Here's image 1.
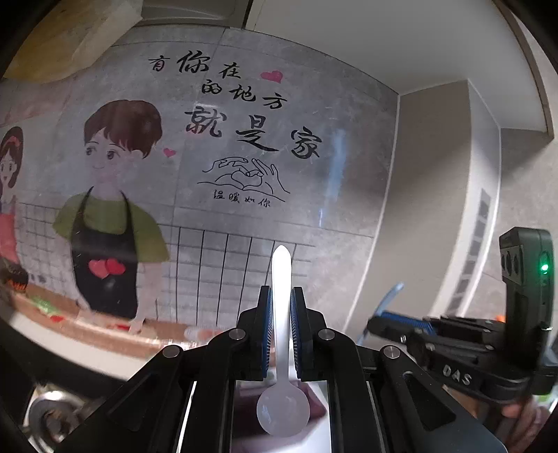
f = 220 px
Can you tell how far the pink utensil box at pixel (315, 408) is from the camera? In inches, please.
9.9 inches
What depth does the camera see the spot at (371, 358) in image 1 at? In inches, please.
2.6 inches
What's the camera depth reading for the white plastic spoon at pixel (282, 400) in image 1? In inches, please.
4.7 inches
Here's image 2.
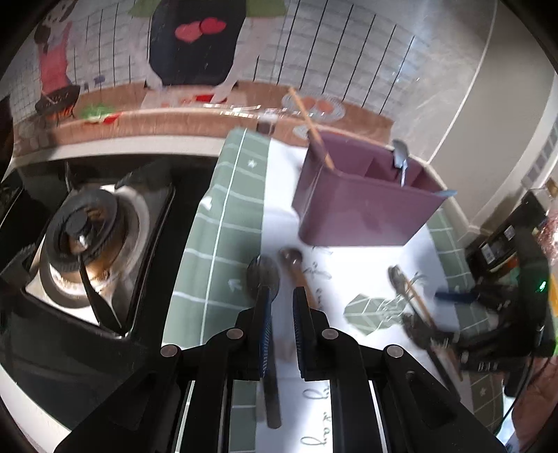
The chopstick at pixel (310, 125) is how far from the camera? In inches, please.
8.2 inches
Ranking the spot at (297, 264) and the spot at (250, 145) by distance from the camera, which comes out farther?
the spot at (250, 145)
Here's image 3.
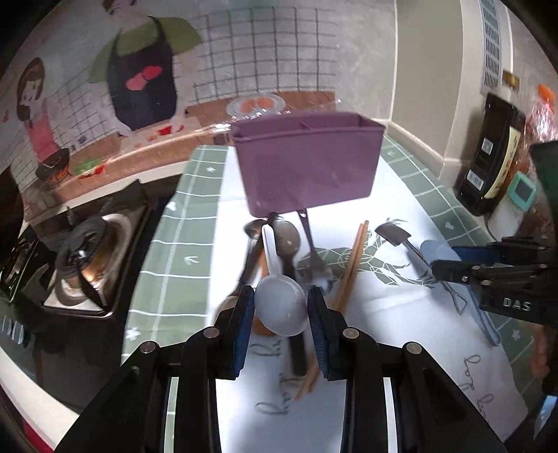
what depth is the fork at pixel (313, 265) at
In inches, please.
8.6 inches
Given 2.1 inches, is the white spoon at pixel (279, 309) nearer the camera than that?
no
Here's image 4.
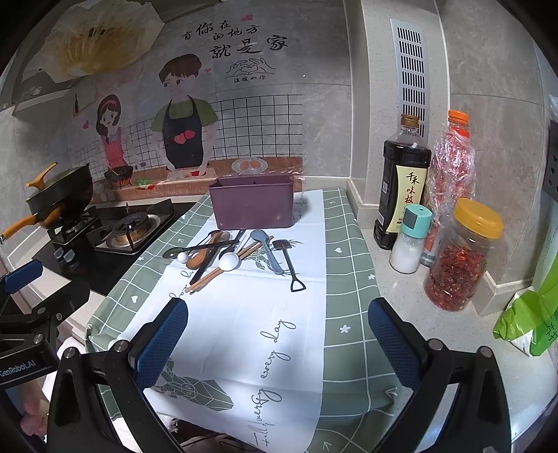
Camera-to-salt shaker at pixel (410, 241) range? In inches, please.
12.2 inches
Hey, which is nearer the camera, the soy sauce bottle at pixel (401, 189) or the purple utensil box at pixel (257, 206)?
the soy sauce bottle
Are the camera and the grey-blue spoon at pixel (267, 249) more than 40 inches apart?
no
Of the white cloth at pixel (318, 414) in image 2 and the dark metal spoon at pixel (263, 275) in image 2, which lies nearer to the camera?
the white cloth
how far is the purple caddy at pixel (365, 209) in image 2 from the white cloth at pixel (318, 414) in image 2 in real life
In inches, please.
8.1 inches
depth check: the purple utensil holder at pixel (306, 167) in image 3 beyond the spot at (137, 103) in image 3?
no
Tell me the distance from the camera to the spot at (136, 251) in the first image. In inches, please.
12.2 inches
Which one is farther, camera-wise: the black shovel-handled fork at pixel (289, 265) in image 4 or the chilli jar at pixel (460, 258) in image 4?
the black shovel-handled fork
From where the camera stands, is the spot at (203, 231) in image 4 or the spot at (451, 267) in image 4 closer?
the spot at (451, 267) in image 4
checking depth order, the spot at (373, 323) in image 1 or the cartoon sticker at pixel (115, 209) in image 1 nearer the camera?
the spot at (373, 323) in image 1
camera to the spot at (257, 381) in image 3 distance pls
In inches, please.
5.5 inches
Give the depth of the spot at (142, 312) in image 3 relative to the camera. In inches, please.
6.6 inches
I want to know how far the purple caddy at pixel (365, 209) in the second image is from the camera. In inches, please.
8.3 inches
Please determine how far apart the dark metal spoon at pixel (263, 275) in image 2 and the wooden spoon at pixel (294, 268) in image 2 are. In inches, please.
1.4 inches
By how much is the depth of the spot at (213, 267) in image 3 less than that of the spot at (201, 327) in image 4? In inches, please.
2.0 inches
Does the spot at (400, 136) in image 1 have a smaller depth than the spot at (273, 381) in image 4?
no
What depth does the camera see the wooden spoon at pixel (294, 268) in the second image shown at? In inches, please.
9.2 inches
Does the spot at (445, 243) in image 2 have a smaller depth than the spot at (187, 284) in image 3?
no
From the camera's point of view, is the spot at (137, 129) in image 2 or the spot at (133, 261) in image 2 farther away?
the spot at (137, 129) in image 2
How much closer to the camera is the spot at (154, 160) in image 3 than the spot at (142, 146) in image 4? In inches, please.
9.6 inches
